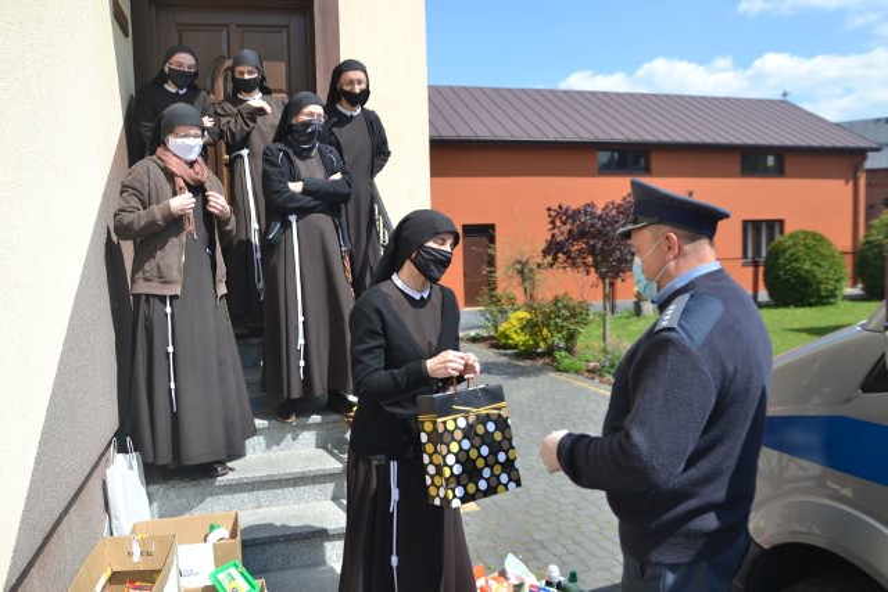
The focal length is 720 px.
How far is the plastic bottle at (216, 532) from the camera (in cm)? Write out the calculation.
Edge pixels: (204, 535), (231, 535)
Actual size ≈ 13.7 cm
Apparent size = 231 - 204 = 27 px
Distance = focal length * actual size / apparent size = 720 * 13.7 / 27 = 365.3 cm
